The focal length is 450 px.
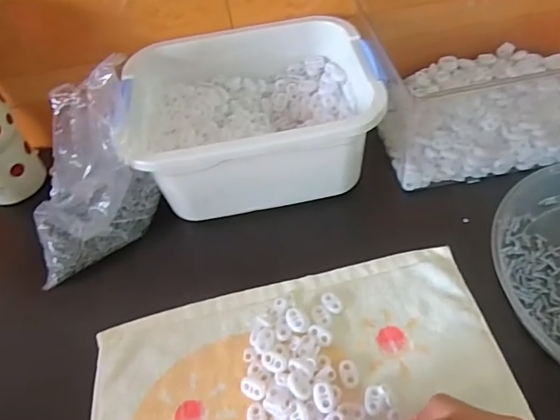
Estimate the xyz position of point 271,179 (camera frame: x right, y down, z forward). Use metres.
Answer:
(-0.008, -0.030, 0.439)

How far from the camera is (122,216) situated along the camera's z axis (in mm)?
472

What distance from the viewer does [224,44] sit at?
51.4cm

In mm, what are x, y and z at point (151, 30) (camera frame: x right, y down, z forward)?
(-148, -207, 506)

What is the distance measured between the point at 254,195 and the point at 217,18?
0.209 metres

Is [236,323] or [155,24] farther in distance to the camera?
[155,24]

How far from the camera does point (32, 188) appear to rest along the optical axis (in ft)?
1.796

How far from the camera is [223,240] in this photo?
507 mm

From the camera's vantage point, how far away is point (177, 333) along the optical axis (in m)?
0.415

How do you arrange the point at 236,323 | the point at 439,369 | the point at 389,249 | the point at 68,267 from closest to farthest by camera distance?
the point at 439,369 < the point at 236,323 < the point at 68,267 < the point at 389,249

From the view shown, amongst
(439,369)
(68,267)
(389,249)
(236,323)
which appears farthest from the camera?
(389,249)

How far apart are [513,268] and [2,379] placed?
0.575 meters

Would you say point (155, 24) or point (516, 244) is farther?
point (155, 24)

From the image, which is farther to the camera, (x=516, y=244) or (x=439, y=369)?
(x=516, y=244)

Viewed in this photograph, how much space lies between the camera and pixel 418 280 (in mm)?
414

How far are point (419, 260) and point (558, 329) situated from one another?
0.409 ft

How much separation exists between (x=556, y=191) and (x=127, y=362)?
17.49 inches

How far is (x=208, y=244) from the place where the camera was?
514 millimetres

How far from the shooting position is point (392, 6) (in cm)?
50.5

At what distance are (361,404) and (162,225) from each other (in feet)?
0.906

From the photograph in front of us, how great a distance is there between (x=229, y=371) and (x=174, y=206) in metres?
0.179

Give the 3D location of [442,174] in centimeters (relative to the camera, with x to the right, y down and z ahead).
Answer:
(17.5, -3.9, 47.2)

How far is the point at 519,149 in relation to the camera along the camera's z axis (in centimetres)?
46.6
